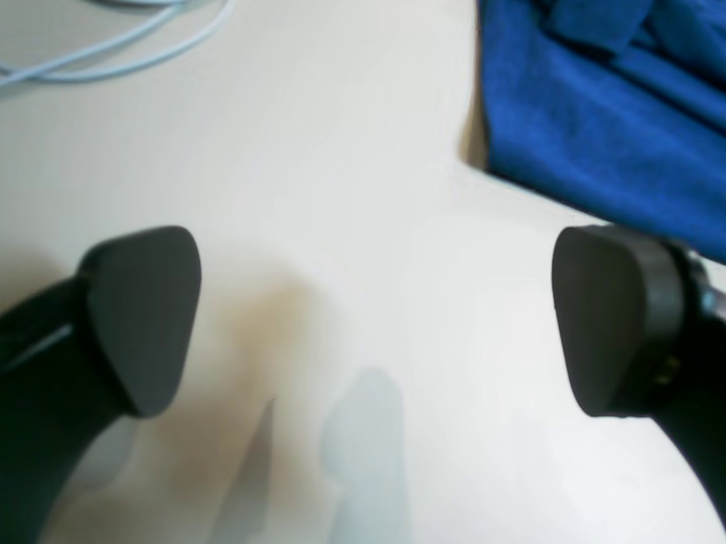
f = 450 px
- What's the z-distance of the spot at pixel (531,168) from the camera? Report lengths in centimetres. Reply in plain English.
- Its depth is about 22.2 cm.
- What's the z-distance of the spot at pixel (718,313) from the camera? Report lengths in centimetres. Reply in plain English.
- Its depth is about 6.1 cm.
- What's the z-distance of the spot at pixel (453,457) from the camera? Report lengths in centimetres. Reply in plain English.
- Its depth is about 17.5 cm.
